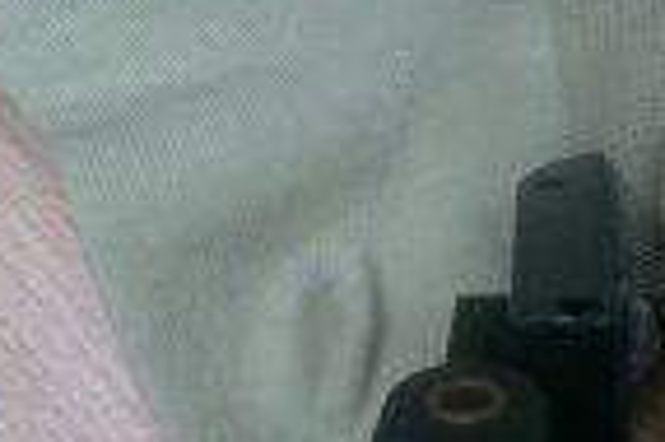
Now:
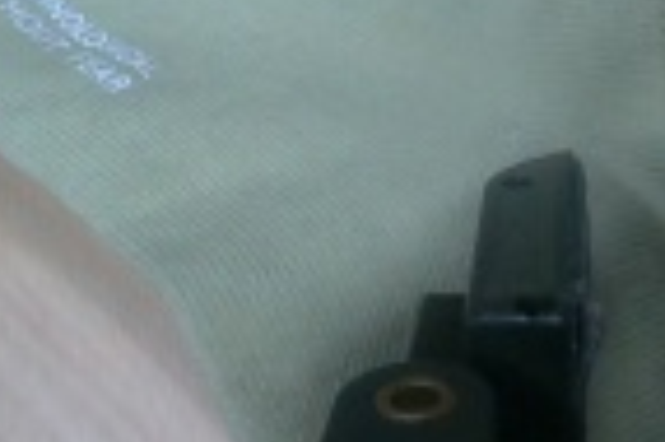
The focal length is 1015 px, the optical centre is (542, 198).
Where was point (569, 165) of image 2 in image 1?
moved
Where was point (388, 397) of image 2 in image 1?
on the gripper
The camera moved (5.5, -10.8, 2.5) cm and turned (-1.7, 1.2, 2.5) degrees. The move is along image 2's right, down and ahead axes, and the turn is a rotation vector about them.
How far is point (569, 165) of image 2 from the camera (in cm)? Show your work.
Same point in image 1: it moved, so can't triangulate
Depth ~ 9.4 cm
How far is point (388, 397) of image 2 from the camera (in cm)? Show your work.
Same point in image 1: it moves with the camera, so can't triangulate
Depth ~ 7.0 cm
